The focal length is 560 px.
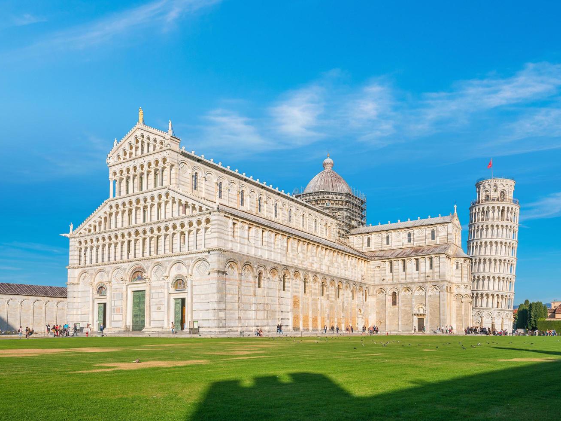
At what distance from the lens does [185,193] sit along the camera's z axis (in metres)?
60.9

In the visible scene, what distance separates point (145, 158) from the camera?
65.3 m

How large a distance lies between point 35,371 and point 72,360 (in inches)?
180

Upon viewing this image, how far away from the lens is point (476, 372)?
1880 centimetres

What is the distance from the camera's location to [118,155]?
226 ft

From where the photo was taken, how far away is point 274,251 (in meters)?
65.8

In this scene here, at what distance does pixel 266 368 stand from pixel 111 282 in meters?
50.6

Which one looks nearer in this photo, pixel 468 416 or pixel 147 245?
pixel 468 416

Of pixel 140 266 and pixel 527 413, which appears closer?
pixel 527 413

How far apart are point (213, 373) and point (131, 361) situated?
5983 mm

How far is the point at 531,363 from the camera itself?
22.8 m

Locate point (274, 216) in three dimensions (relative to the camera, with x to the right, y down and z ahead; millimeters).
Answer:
(-855, 893, 79344)

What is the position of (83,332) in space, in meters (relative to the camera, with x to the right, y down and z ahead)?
(-23.25, 14.42, 66.15)

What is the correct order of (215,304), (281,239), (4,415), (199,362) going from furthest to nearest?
(281,239)
(215,304)
(199,362)
(4,415)

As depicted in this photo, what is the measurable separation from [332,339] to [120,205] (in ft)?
105

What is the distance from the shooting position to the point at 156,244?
6284 centimetres

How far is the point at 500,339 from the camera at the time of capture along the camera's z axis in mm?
52140

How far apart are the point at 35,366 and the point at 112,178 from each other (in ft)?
166

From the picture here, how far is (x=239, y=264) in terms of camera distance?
5922 centimetres

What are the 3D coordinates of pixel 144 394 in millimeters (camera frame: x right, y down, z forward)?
(-3325, 4501, 13715)

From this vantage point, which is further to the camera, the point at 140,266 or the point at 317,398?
the point at 140,266

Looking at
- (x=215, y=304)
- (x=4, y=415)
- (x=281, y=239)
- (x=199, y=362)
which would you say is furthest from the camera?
(x=281, y=239)

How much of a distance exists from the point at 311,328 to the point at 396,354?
45177 millimetres
